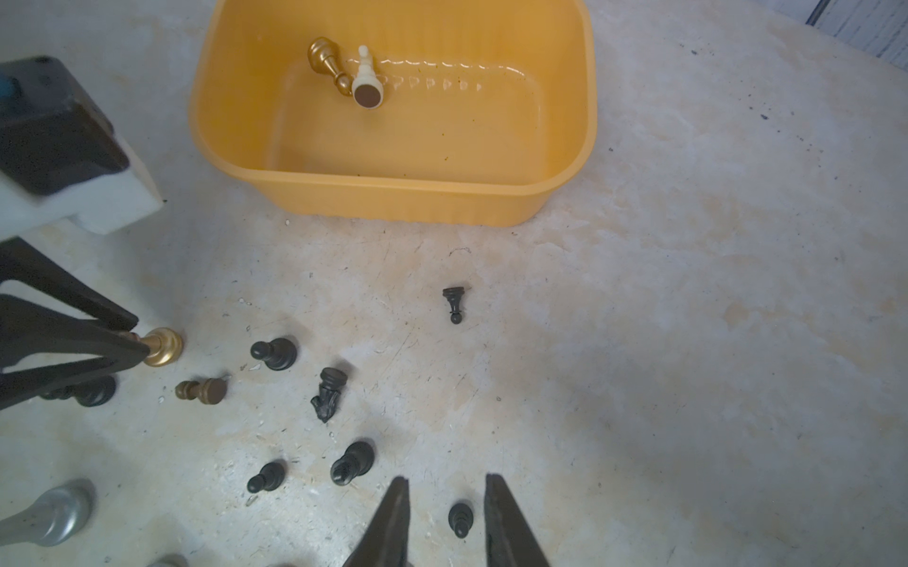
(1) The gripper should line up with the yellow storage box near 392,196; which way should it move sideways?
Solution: left
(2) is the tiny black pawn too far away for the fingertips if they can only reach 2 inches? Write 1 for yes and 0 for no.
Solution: 1
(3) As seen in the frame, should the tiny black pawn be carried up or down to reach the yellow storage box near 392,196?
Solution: up
